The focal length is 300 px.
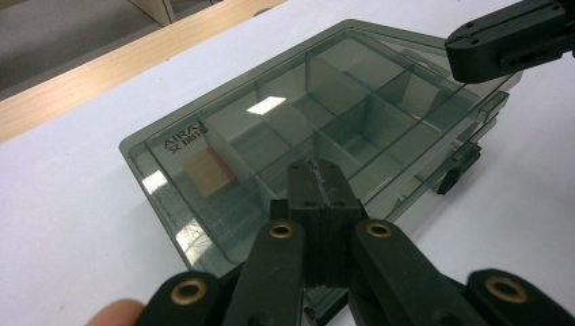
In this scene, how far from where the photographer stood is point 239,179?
19.0 centimetres

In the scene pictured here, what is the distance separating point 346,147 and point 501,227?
0.111 metres

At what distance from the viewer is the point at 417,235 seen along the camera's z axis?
0.184 meters

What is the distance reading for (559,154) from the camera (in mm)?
216

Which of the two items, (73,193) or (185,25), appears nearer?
(73,193)

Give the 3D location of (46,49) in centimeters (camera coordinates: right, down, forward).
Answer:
(-126.8, -60.1, 154.0)

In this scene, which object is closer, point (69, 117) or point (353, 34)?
point (353, 34)

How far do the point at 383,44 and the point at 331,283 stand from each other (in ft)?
0.651

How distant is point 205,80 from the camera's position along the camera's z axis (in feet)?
0.914

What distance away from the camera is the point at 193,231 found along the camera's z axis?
152mm

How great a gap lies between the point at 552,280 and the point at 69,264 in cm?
28.7

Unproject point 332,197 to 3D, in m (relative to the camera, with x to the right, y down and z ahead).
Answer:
(0.013, 0.010, 0.083)

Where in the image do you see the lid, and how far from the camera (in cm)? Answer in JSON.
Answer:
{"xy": [339, 102], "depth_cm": 22.3}

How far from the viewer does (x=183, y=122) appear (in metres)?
0.191

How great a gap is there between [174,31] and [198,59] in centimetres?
10.8

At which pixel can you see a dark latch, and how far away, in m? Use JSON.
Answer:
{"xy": [456, 169], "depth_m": 0.176}

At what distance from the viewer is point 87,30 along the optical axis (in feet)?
5.371

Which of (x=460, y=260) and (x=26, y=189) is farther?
(x=26, y=189)

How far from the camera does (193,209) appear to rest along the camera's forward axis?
164 mm

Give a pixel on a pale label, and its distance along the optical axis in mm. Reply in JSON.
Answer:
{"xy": [210, 169], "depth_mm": 195}
